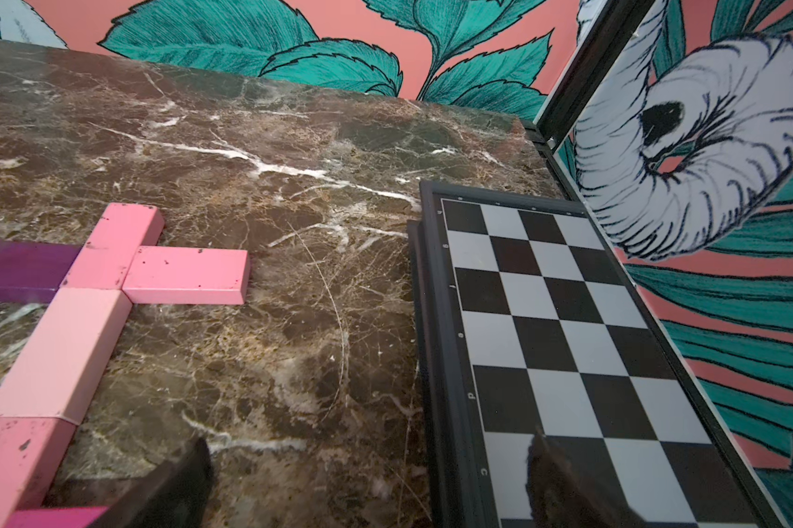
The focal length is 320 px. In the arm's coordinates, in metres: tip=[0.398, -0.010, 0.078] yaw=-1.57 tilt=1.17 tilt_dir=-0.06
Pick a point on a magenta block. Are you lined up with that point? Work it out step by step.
Magenta block: at (7, 277)
Going straight down, the gripper lands at: (349, 487)
Gap right in the image: about -0.182 m
Gap up in the image: about 0.079 m
Image right, in the arm's axes = (cos(yaw), sin(yaw)) = (cos(-1.57), sin(-1.57)) = (0.001, -1.000)
Image up, in the arm's axes = (-sin(yaw), cos(yaw)) = (1.000, 0.001)
Move = gap right * image right + gap up * image up = -0.182 * (0.001, -1.000) + 0.079 * (1.000, 0.001) = (0.079, 0.182) m
Goal = tip + move = (0.398, -0.010) + (0.079, 0.182) = (0.477, 0.172) m
Length of the move = sqrt(0.079^2 + 0.182^2) = 0.198 m
Lined up (within 0.02 m)? 0.198 >= 0.02, so no
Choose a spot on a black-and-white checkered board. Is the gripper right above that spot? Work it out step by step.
Black-and-white checkered board: at (571, 370)
Going straight down, the gripper lands at: (349, 487)
Gap right in the image: about 0.105 m
Gap up in the image: about 0.044 m
Image right, in the arm's axes = (cos(yaw), sin(yaw)) = (cos(-1.57), sin(-1.57)) = (0.001, -1.000)
Image up, in the arm's axes = (-sin(yaw), cos(yaw)) = (1.000, 0.001)
Move = gap right * image right + gap up * image up = 0.105 * (0.001, -1.000) + 0.044 * (1.000, 0.001) = (0.044, -0.105) m
Goal = tip + move = (0.398, -0.010) + (0.044, -0.105) = (0.442, -0.115) m
Length of the move = sqrt(0.044^2 + (-0.105)^2) = 0.114 m
Lined up (within 0.02 m)? 0.114 >= 0.02, so no
